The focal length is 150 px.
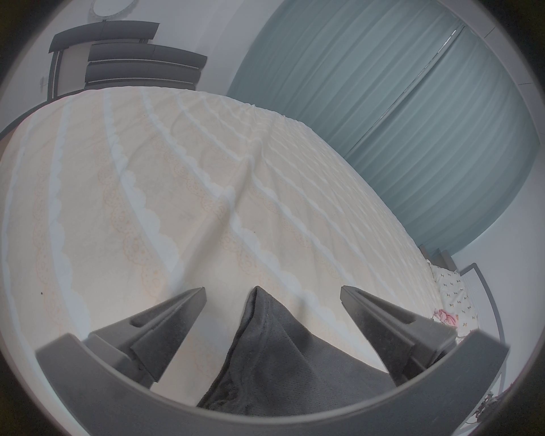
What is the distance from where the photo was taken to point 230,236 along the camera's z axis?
5.16 inches

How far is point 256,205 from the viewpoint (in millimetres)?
174

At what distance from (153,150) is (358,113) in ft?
5.338

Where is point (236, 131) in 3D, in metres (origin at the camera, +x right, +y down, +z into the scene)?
(-0.077, -0.186, 0.285)

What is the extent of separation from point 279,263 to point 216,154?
6.81 inches

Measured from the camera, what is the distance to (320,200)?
28.0 cm

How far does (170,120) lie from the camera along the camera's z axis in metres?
0.191

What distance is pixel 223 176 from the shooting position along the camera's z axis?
17.6 centimetres

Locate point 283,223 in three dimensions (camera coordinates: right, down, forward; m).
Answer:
(0.014, 0.006, 0.182)

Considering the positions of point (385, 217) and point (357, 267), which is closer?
point (357, 267)

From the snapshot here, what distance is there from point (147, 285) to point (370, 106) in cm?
174.6

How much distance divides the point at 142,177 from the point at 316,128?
162.3 centimetres

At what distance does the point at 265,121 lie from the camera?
44.7 cm

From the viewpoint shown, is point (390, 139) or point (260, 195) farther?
point (390, 139)

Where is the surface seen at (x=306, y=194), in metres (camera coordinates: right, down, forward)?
(0.063, -0.043, 0.263)

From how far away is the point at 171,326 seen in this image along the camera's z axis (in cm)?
5.1

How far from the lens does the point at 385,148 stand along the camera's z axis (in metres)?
1.080

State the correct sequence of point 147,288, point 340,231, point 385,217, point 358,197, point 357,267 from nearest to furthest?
point 147,288, point 357,267, point 340,231, point 358,197, point 385,217

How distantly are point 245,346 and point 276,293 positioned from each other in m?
0.052

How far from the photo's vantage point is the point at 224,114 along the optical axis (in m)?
0.318

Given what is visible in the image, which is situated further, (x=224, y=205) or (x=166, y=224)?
(x=224, y=205)

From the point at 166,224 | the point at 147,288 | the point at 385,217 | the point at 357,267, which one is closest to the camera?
the point at 147,288

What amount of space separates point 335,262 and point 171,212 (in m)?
0.203
